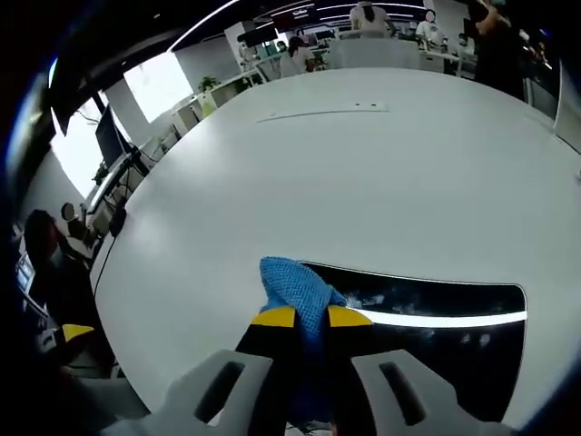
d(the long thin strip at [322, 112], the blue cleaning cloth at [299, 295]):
38.4 cm
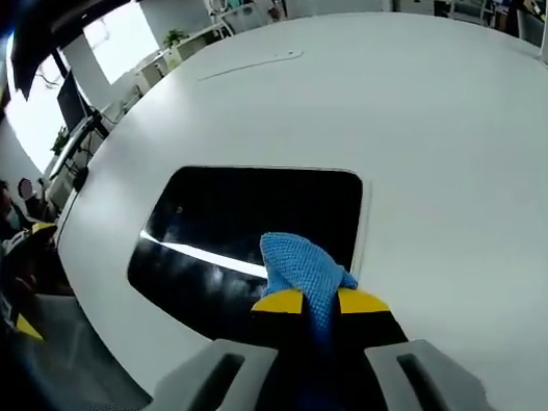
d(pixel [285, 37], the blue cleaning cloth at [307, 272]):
69.3 cm
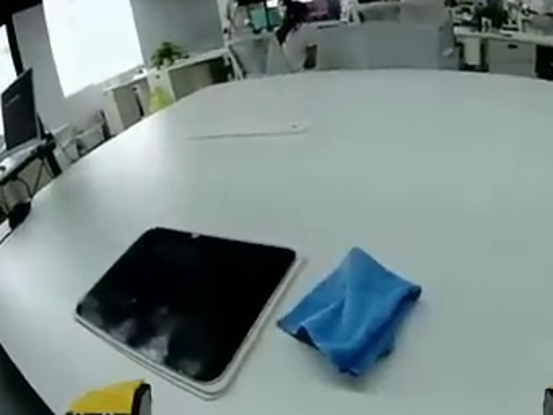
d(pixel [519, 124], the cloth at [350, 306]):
53.0 cm
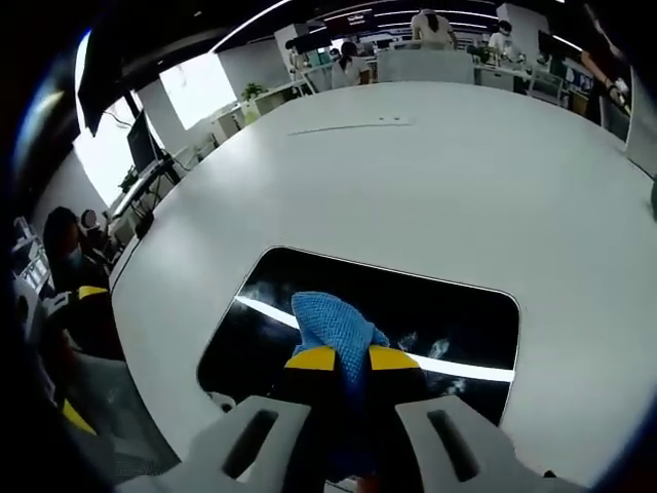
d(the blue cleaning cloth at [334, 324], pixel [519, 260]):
16.1 cm
